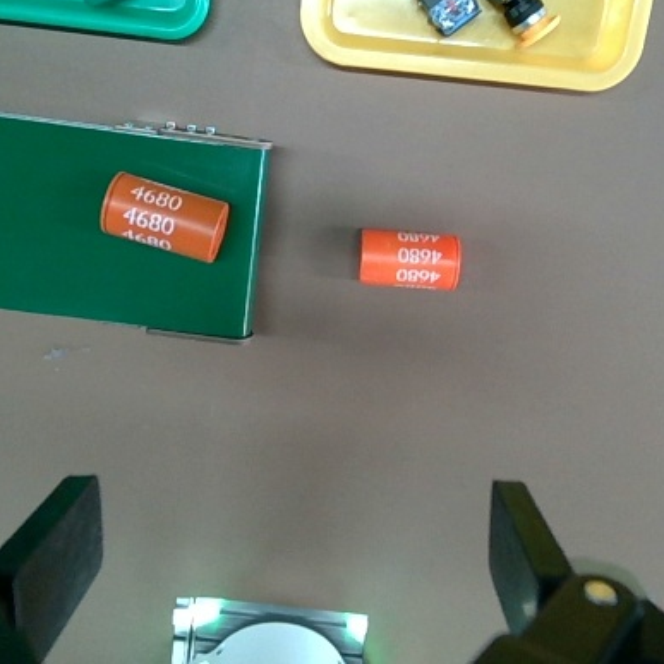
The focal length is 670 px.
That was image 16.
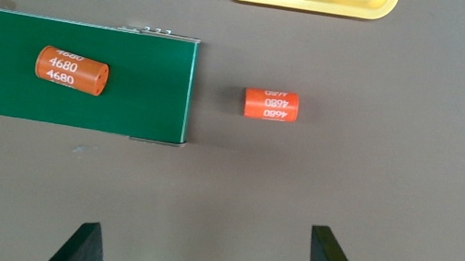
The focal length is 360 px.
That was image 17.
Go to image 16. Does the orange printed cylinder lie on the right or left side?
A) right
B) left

B)

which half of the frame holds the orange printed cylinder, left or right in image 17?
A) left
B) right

A)

